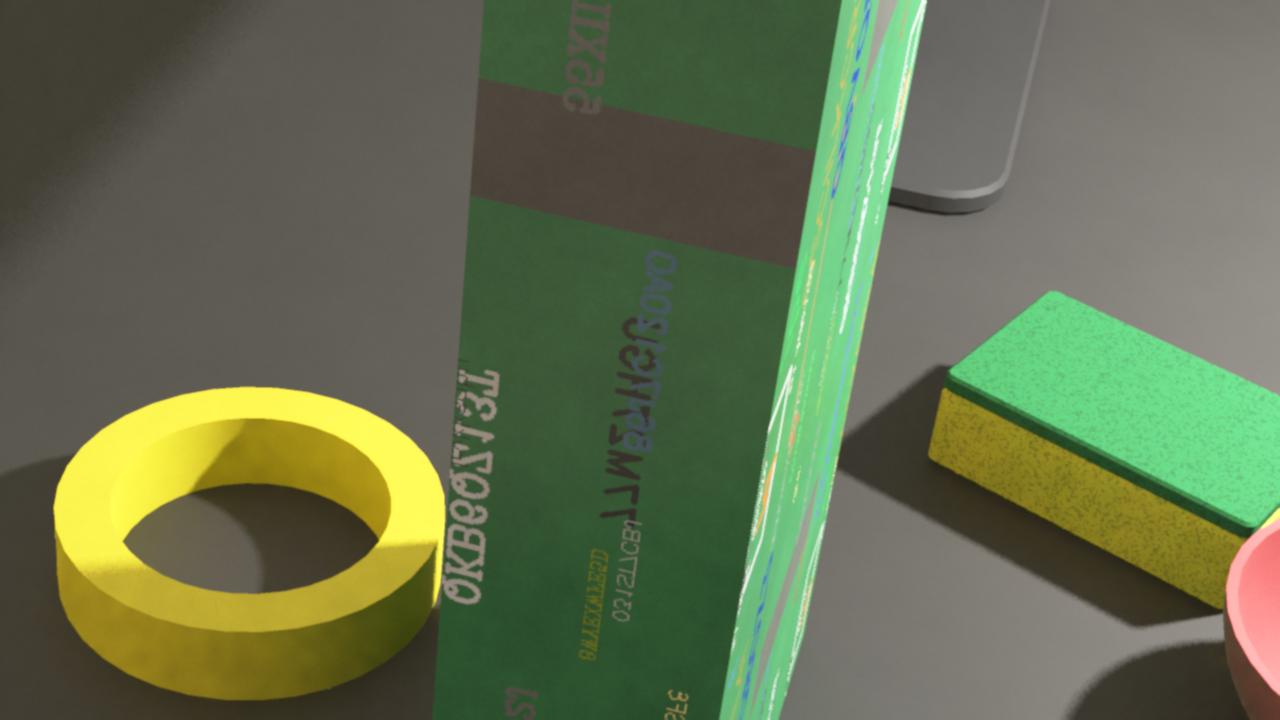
Report the depth value at the sponge at pixel (x=1116, y=440). Use centimeters. Format: JSON
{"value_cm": 68.2}
Estimate the camera's range to the spot at pixel (x=35, y=222). Use centimeters. Format: JSON
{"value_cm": 77.8}
Depth to the spot at pixel (x=352, y=438), please. Use centimeters. Format: JSON
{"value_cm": 66.1}
What's the camera depth reading for the spot at pixel (x=1198, y=429)? Use centimeters. Format: JSON
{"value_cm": 69.1}
Who's closer to the camera, the spot at pixel (x=1012, y=95) or the spot at pixel (x=1004, y=375)? Format: JSON
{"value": "spot at pixel (x=1004, y=375)"}
